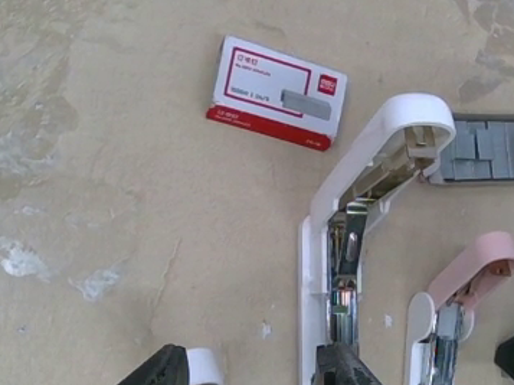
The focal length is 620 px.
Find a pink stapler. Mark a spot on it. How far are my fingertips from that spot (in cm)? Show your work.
Where the fingertips would meet: at (259, 359), depth ≈ 14.8 cm
Pink stapler: at (441, 319), depth ≈ 33.4 cm
Forward = object depth − fingertip depth = 33.4 − 14.8 = 18.6 cm
Right of the fingertips ≈ 8.8 cm
Down from the fingertips ≈ 1.0 cm
Distance = √(forward² + right² + down²) = √(18.6² + 8.8² + 1.0²) = 20.6 cm
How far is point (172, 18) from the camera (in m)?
0.320
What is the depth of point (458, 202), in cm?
36.8
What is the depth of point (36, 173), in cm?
29.4
